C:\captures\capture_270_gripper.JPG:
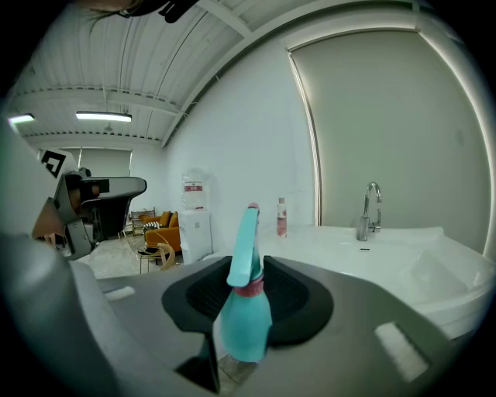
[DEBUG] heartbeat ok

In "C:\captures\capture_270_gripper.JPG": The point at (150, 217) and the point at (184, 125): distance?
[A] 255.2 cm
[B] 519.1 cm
[A] 255.2 cm

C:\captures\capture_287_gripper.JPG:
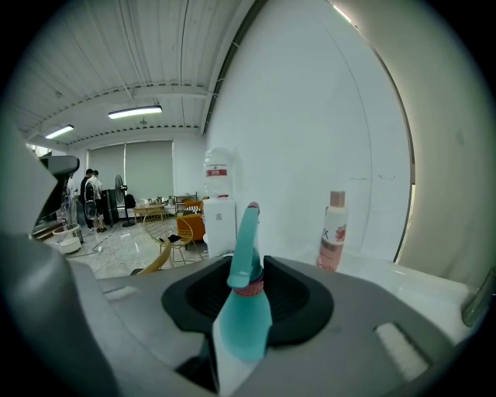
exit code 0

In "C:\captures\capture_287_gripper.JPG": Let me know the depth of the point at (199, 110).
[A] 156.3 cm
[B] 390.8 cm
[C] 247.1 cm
[C] 247.1 cm

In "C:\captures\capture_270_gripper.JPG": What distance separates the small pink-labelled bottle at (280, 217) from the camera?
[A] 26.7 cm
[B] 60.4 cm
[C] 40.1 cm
[B] 60.4 cm

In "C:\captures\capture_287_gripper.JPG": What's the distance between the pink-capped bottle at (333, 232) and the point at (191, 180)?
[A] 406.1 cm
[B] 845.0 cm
[A] 406.1 cm

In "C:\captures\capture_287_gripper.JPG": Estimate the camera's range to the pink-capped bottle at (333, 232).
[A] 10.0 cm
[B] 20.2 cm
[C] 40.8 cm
[B] 20.2 cm

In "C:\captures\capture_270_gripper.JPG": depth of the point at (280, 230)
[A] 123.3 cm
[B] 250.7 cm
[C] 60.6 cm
[C] 60.6 cm

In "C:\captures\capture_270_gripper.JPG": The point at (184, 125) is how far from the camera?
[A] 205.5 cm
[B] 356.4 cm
[A] 205.5 cm

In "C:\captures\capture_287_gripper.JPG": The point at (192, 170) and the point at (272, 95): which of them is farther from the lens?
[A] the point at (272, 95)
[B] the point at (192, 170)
[B] the point at (192, 170)

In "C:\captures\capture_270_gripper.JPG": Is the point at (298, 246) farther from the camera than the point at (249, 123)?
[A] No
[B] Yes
[A] No

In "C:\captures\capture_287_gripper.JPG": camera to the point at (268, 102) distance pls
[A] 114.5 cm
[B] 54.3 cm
[B] 54.3 cm

